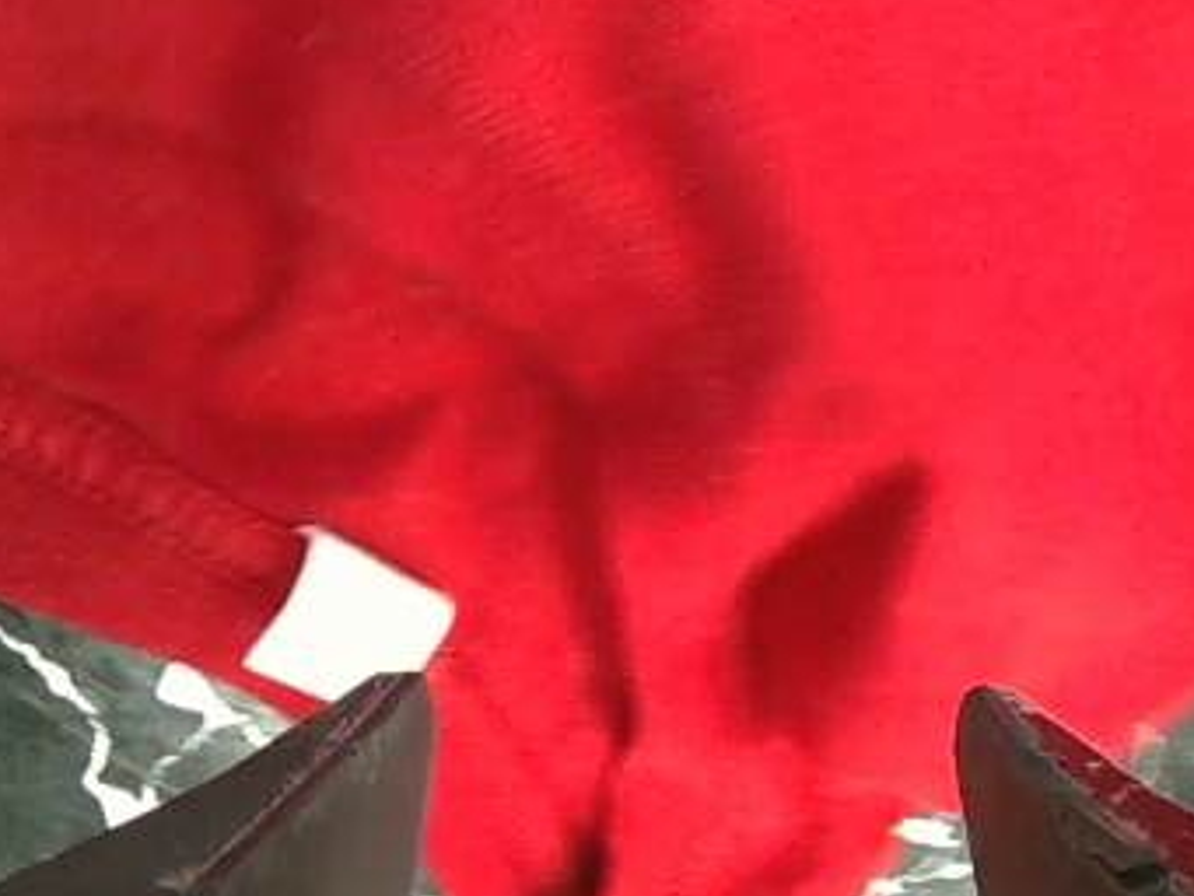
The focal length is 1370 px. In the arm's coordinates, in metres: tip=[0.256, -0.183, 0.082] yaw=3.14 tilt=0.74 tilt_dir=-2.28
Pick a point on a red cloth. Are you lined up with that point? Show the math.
Red cloth: pixel (446, 250)
Going straight down, the gripper lands at: (466, 543)
Offset right in the picture ≈ -0.006 m
Offset up in the picture ≈ 0.046 m
Picture right, in the arm's axes = (cos(yaw), sin(yaw)) = (cos(3.14), sin(3.14)) = (-1.000, 0.002)
Picture up, in the arm's axes = (-sin(yaw), cos(yaw)) = (-0.002, -1.000)
Move = offset right · picture right + offset up · picture up = -0.006 · (-1.000, 0.002) + 0.046 · (-0.002, -1.000) = (0.006, -0.046) m
Goal = tip + move = (0.256, -0.183) + (0.006, -0.046) = (0.262, -0.229) m
Length of the move = √(0.006² + (-0.046)²) = 0.046 m
Lined up (within 0.02 m)? 0.046 ≥ 0.02, so no
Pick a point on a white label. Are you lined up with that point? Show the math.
White label: pixel (351, 621)
Going straight down, the gripper lands at: (466, 543)
Offset right in the picture ≈ -0.020 m
Offset up in the picture ≈ -0.006 m
Picture right, in the arm's axes = (cos(yaw), sin(yaw)) = (cos(3.14), sin(3.14)) = (-1.000, 0.002)
Picture up, in the arm's axes = (-sin(yaw), cos(yaw)) = (-0.002, -1.000)
Move = offset right · picture right + offset up · picture up = -0.020 · (-1.000, 0.002) + (-0.006) · (-0.002, -1.000) = (0.020, 0.006) m
Goal = tip + move = (0.256, -0.183) + (0.020, 0.006) = (0.276, -0.177) m
Length of the move = √(0.020² + 0.006²) = 0.021 m
Lined up (within 0.02 m)? 0.021 ≥ 0.02, so no
